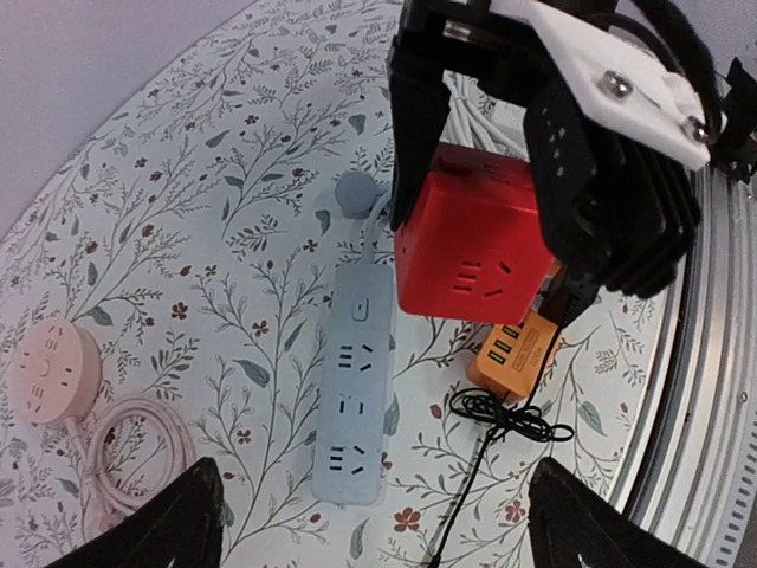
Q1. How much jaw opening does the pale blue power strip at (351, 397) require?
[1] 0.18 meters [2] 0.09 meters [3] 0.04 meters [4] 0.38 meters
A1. 3

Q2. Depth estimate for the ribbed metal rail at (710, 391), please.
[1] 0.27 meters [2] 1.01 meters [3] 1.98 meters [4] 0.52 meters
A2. 1

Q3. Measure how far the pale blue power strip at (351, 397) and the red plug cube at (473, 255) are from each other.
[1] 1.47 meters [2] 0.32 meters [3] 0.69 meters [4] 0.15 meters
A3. 4

